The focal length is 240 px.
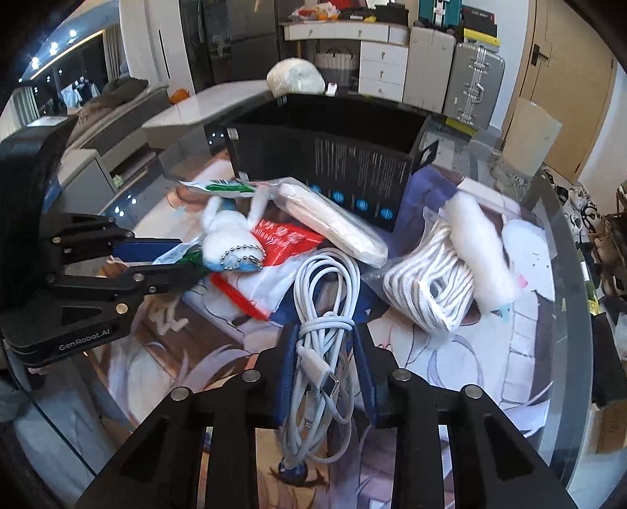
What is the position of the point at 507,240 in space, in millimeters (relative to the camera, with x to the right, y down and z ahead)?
(193, -32, 200)

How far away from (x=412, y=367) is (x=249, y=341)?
0.109 metres

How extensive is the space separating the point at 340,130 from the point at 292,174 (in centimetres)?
12.0

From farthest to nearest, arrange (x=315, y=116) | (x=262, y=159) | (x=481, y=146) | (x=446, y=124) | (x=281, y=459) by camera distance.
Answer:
(x=446, y=124), (x=481, y=146), (x=315, y=116), (x=262, y=159), (x=281, y=459)

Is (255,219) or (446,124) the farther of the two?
(446,124)

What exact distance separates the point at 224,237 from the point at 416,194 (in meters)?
0.195

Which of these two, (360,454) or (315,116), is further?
(315,116)

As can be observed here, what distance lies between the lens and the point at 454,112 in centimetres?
119.9

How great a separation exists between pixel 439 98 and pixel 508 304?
1701mm

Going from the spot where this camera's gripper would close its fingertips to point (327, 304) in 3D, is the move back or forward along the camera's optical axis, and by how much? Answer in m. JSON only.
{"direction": "forward", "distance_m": 0.032}

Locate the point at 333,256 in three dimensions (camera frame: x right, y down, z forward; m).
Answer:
(0.006, -0.010, 0.157)

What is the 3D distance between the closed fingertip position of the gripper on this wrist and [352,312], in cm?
2.1

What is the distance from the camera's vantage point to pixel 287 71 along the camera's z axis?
1.199 ft

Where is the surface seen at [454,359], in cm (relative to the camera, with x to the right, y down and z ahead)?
(8.9, 6.1, 14.1)

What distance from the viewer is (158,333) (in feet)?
0.495

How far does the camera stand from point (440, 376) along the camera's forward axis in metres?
0.135

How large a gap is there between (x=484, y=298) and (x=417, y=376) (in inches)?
4.39

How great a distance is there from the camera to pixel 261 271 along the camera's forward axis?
14.6 centimetres

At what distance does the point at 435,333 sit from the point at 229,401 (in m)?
0.137

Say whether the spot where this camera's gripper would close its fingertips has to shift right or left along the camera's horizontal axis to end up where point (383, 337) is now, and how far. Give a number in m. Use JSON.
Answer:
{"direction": "right", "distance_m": 0.037}

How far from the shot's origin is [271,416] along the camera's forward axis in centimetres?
6.3

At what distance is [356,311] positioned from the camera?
0.163m

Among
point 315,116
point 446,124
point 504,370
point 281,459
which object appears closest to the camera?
point 281,459

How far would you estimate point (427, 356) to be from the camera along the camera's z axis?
0.144 metres

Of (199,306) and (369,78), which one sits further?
(369,78)

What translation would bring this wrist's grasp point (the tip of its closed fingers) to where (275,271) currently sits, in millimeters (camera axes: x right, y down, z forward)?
(-32, -36, 20)

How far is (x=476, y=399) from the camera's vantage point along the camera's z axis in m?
0.060
